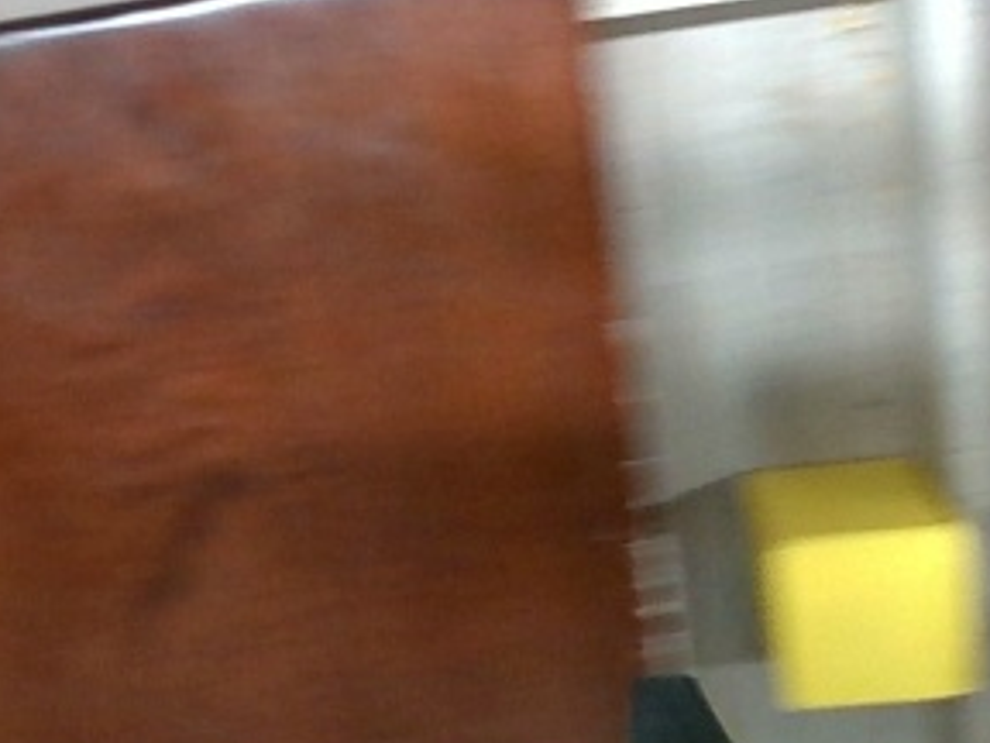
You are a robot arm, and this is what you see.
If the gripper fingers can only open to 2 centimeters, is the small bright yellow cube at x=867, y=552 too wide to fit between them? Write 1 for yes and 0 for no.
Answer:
1
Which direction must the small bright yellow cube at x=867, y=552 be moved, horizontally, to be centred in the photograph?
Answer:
left
